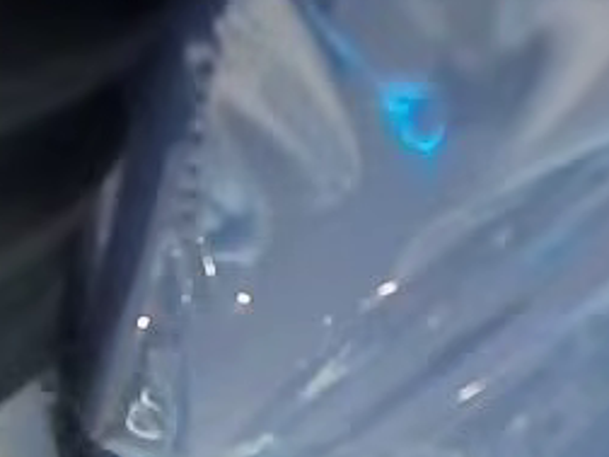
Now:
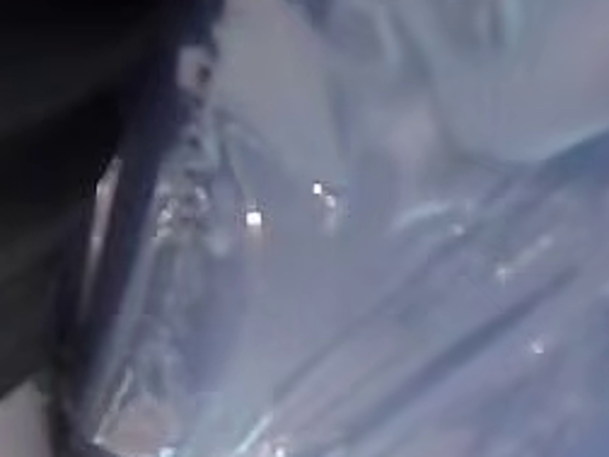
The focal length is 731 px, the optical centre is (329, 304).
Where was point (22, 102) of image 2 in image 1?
on the gripper
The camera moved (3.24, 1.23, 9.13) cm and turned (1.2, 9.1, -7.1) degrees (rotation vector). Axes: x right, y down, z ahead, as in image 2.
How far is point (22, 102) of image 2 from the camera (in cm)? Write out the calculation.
In image 1: it moves with the camera, so can't triangulate
Depth by eye ≈ 7.5 cm
